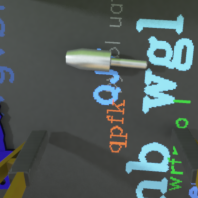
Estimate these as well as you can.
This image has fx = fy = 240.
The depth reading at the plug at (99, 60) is one hundred fifteen millimetres.
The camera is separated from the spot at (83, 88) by one hundred twenty-eight millimetres.
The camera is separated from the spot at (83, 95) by one hundred twenty-nine millimetres.
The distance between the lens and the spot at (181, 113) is one hundred twenty-seven millimetres.
